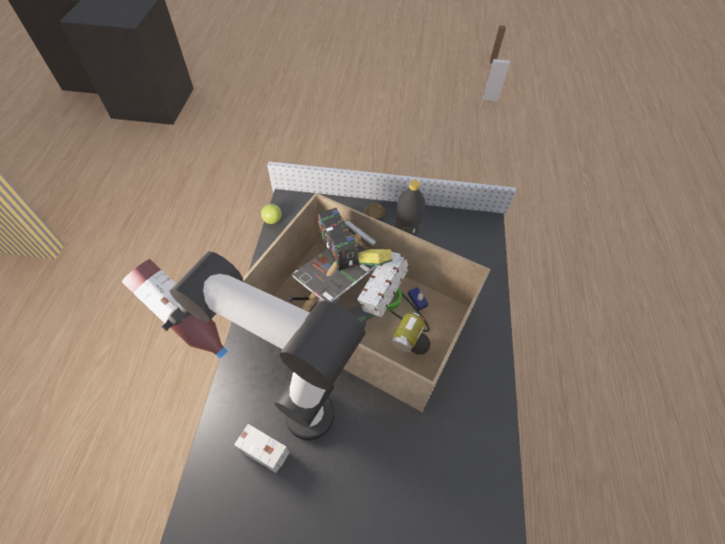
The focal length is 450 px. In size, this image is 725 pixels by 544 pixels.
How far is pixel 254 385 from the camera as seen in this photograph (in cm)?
131.1

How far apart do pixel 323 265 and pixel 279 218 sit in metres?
0.362

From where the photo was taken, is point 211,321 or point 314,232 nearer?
point 211,321

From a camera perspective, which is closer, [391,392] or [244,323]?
[244,323]

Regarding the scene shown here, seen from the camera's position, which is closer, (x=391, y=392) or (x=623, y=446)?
(x=391, y=392)

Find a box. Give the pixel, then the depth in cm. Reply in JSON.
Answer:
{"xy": [262, 448], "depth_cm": 114.5}

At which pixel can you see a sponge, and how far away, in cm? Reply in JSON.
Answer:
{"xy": [375, 257], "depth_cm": 129.3}

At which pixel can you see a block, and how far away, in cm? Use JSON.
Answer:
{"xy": [415, 300], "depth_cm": 144.6}

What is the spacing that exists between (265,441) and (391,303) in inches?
22.75

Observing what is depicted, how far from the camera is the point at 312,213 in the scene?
1.472 metres

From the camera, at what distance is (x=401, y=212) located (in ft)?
4.670

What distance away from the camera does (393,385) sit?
1.237 metres

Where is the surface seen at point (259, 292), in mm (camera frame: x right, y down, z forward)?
(-199, 39, 861)

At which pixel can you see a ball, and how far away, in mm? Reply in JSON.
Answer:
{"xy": [421, 344], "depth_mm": 1325}

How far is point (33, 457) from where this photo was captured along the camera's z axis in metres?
1.878

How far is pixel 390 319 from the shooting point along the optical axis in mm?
1439

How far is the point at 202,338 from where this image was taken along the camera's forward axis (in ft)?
3.751

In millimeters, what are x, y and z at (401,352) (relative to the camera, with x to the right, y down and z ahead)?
(122, 248, 1377)

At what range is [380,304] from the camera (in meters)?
1.305

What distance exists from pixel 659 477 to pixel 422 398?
140.0 centimetres

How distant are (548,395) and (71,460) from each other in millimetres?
2114
